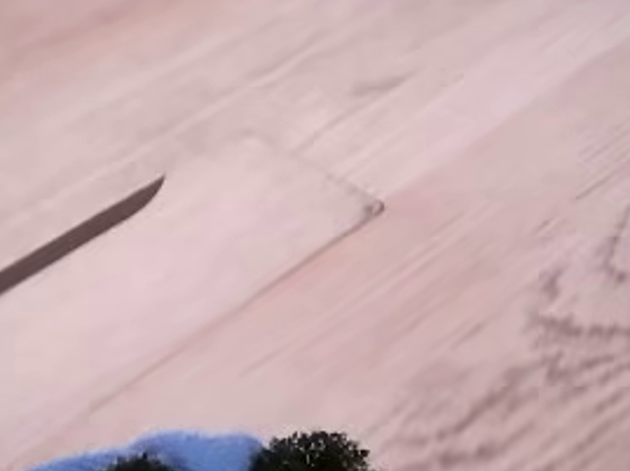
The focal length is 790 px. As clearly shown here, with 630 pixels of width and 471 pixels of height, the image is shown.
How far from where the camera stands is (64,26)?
0.483 m

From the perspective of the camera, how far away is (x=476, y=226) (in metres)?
0.303

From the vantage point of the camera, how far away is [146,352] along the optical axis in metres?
0.268

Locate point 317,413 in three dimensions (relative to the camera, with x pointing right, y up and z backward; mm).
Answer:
(0, -53, -244)

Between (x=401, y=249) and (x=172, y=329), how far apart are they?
8.8 cm

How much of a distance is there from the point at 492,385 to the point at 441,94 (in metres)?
0.165

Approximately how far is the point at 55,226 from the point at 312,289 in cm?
11.9

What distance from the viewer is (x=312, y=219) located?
315 millimetres

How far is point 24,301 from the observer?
0.294 m

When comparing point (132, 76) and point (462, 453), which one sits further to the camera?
point (132, 76)

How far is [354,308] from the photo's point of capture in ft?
0.907

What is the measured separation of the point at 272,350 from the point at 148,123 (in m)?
0.166

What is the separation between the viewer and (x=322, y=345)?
265mm

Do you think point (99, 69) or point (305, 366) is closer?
point (305, 366)

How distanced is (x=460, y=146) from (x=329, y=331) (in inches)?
4.48

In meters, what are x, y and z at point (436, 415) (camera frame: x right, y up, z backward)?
(0.034, -0.051, -0.241)

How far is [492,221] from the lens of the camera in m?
0.304

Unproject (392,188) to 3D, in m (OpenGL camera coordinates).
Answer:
(0.030, 0.019, -0.325)

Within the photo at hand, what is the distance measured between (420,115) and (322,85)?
5.5cm

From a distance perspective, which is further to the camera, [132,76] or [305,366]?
[132,76]

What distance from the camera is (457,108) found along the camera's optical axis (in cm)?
36.2
